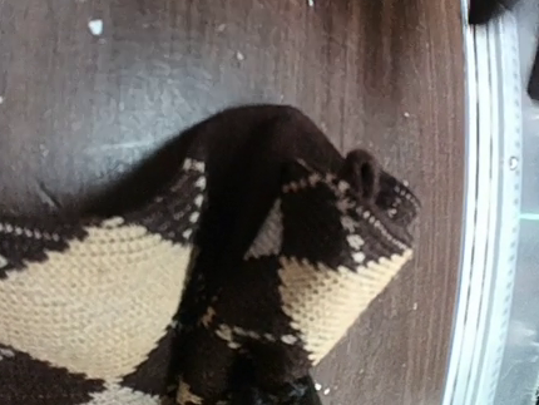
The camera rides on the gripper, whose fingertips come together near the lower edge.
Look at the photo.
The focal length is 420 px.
Distance between end-effector fingertips and the fabric near (x=118, y=332)?

0.043m

